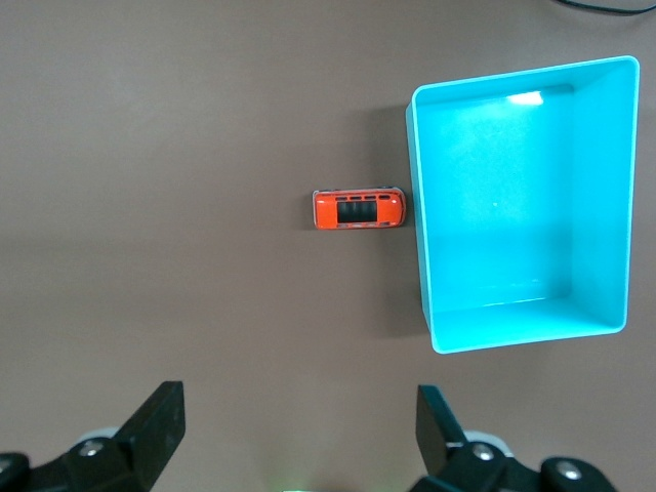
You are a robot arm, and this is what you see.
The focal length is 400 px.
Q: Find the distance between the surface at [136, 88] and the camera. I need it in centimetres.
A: 51.8 centimetres.
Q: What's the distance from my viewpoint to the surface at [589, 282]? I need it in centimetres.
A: 53.7 centimetres.
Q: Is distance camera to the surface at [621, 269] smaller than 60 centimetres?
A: yes
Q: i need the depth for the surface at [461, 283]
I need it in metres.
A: Depth: 0.582 metres.
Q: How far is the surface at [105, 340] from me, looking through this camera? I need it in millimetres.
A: 606 millimetres, roughly.
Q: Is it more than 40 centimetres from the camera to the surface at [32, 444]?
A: yes
